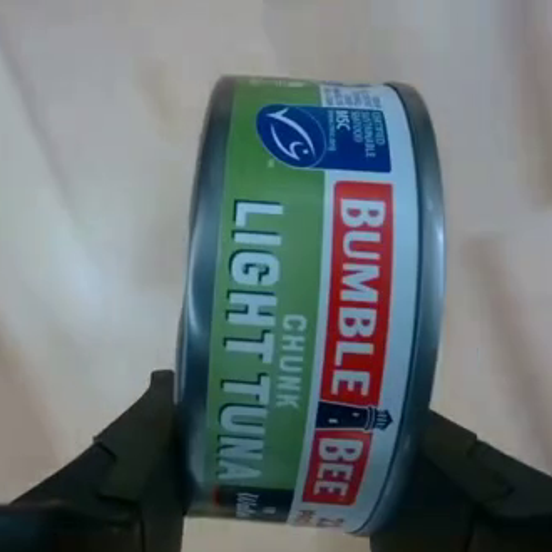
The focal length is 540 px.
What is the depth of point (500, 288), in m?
0.204
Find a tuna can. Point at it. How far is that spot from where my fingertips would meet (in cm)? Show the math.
Where the fingertips would meet: pixel (264, 400), depth ≈ 11.0 cm
Tuna can: pixel (318, 301), depth ≈ 6.6 cm
Forward = object depth − fingertip depth = 6.6 − 11.0 = -4.4 cm
Right of the fingertips ≈ 0.3 cm
Down from the fingertips ≈ -2.0 cm
Distance = √(forward² + right² + down²) = √((-4.4)² + 0.3² + (-2.0)²) = 4.8 cm
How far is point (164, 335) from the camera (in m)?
0.214
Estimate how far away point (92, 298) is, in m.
0.211
